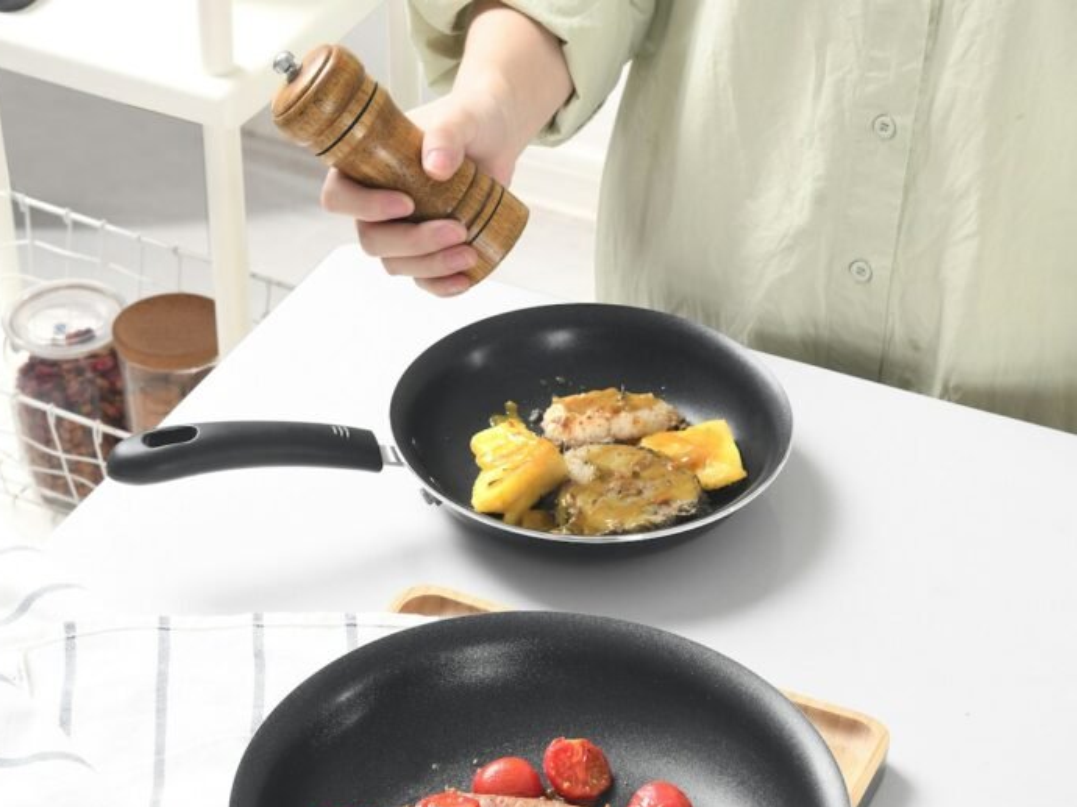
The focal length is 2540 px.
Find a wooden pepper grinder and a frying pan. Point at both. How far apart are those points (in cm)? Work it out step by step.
Wooden pepper grinder: at (387, 149), depth ≈ 125.0 cm
Frying pan: at (483, 394), depth ≈ 138.6 cm
Gap in the image plane ≈ 11.9 cm
Depth gap = 138.6 - 125.0 = 13.6 cm
Distance = sqrt(gap in the image plane^2 + depth gap^2) = sqrt(11.9^2 + 13.6^2) = 18.1 cm
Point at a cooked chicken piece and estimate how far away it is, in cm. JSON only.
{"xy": [607, 417], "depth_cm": 133.6}
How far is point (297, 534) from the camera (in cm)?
132.1
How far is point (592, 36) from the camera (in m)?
1.40
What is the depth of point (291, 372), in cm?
142.6
